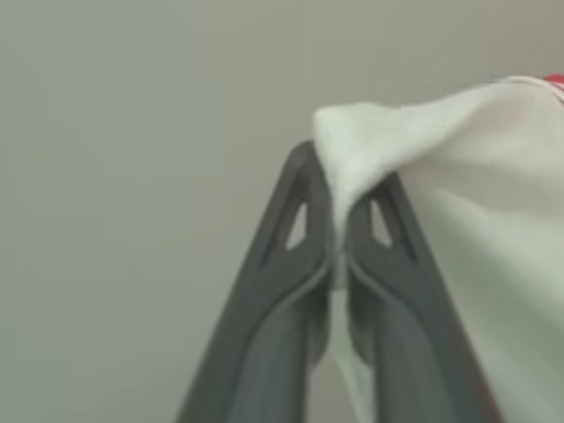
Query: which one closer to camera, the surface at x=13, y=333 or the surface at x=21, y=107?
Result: The surface at x=21, y=107
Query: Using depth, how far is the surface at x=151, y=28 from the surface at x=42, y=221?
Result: Roughly 11.5 cm
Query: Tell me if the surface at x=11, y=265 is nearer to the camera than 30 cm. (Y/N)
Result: N
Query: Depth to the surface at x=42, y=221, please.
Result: Roughly 35.3 cm
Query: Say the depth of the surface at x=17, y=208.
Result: Roughly 34.6 cm
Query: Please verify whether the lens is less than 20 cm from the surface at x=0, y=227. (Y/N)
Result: N
